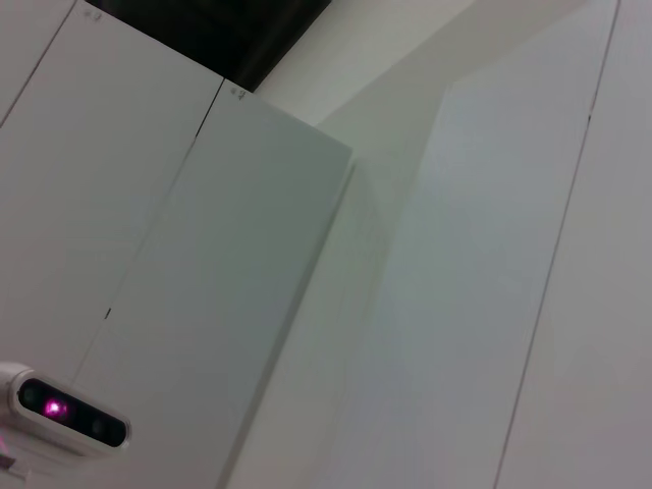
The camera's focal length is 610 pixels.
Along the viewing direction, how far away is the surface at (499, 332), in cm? 72.0 centimetres
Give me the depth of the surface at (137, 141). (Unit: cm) 139.1 centimetres
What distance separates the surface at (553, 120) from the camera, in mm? 812 millimetres
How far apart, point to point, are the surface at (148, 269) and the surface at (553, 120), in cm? 90.1 centimetres
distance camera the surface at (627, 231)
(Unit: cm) 61.9 centimetres
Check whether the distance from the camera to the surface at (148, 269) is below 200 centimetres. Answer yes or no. Yes
